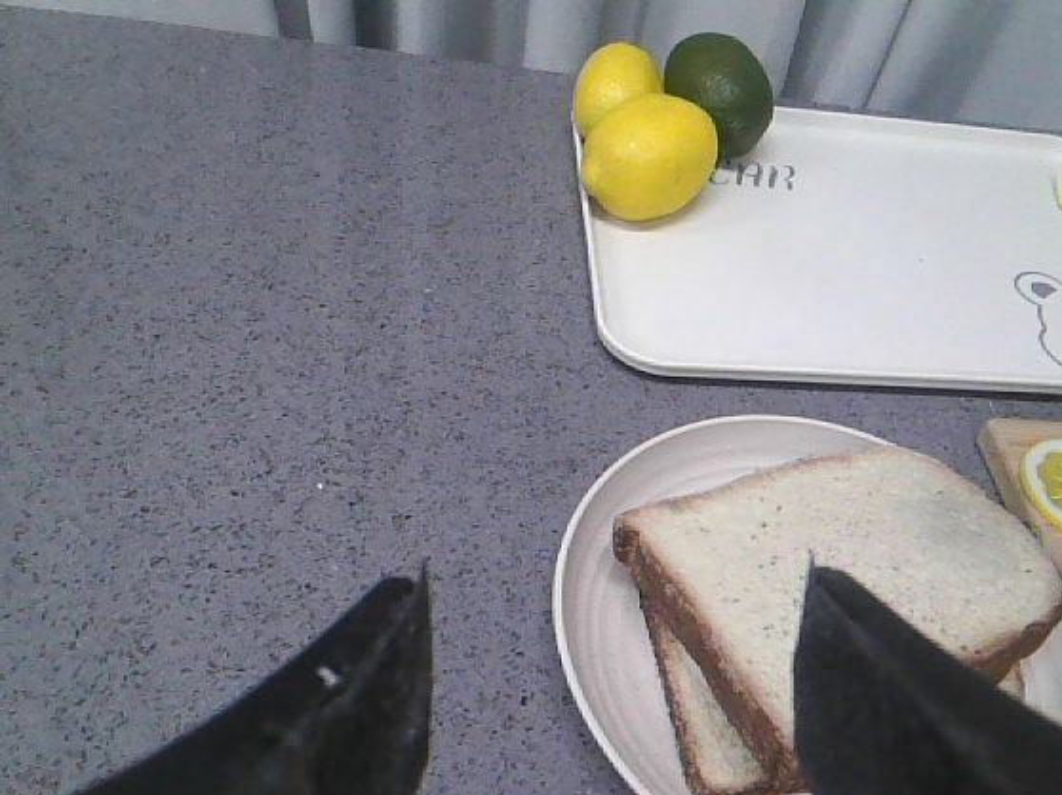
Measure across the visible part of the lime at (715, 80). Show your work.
Physical size ≈ 7.6 cm
Edges: (682, 40), (760, 133)
Size in pixels = √((760 − 682)² + (133 − 40)²) = 121 px
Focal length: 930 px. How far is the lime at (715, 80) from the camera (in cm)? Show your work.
Depth = focal length × physical size / size in pixels = 930 × 7.6 / 121 = 58.4 cm
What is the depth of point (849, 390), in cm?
46.3
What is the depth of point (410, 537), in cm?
36.3
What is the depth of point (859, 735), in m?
0.095
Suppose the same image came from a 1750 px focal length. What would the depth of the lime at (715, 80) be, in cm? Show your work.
Depth = focal length × physical size / size in pixels = 1750 × 7.6 / 121 = 109.9 cm
